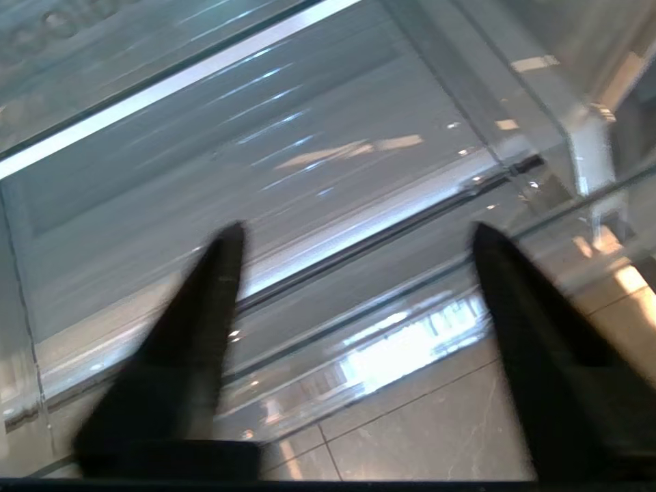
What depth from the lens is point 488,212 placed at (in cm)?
37.6

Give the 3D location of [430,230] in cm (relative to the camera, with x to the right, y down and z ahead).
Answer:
(8.7, -1.4, 38.3)

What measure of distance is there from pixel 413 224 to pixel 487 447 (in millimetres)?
879

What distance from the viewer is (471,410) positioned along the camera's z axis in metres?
1.078

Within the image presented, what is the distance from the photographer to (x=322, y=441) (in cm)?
110.0

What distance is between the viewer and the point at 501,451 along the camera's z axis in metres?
1.040

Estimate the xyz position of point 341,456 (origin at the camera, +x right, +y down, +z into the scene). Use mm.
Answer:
(30, 512, 1083)

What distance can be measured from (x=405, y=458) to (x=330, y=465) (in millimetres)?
182

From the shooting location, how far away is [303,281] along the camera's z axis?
0.383 metres

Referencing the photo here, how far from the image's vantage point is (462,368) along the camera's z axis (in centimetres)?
110.7

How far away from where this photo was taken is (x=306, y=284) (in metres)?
0.382

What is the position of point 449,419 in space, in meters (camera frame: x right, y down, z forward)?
(0.291, 0.420, 1.076)

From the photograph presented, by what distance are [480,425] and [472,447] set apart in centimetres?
5.4

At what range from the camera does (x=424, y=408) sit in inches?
42.92

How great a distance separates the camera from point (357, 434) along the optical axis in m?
1.091
